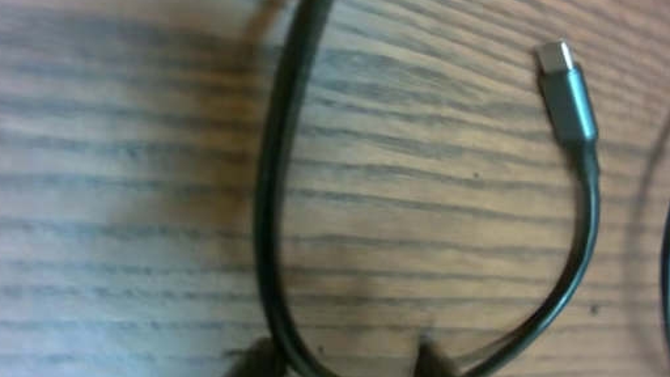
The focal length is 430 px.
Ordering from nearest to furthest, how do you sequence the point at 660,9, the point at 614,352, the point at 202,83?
the point at 202,83
the point at 660,9
the point at 614,352

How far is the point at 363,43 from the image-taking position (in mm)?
105

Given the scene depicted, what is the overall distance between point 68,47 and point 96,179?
0.092ft

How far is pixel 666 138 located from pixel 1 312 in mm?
196

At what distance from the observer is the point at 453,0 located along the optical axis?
0.353 feet

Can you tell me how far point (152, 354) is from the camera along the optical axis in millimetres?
111

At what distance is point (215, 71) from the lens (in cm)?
9.8

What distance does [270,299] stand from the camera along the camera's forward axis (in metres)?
0.11

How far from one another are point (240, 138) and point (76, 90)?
0.04 metres

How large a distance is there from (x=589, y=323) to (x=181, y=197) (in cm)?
14.6

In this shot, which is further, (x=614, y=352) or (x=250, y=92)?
(x=614, y=352)

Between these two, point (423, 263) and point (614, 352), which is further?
point (614, 352)

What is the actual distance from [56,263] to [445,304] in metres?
0.10

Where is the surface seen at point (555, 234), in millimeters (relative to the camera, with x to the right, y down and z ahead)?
(72, 15, 134)

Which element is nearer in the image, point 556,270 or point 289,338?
point 289,338

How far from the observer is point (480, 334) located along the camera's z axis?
0.449 ft

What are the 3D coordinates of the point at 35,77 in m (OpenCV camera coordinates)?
(-0.061, -0.023, 0.090)

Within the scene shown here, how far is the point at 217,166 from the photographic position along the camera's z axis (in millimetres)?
103

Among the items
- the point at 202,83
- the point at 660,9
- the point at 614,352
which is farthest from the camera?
the point at 614,352

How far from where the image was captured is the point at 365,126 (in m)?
0.11

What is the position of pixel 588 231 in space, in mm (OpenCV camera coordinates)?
(84, 14, 136)

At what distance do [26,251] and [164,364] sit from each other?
4.3cm

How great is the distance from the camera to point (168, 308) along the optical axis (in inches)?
4.29
